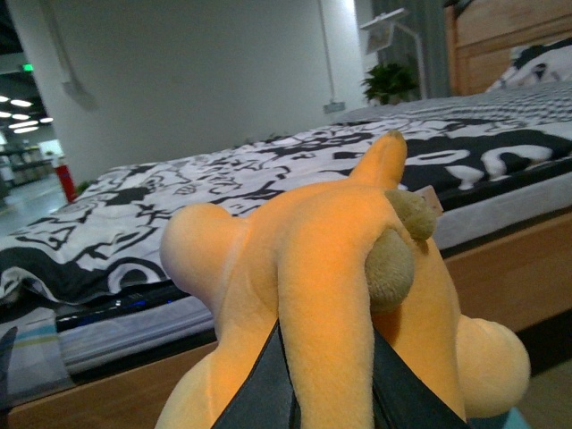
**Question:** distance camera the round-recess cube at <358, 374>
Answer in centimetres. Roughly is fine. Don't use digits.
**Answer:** Not in frame.

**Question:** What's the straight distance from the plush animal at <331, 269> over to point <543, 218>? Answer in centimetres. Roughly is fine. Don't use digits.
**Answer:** Fifty-two centimetres.

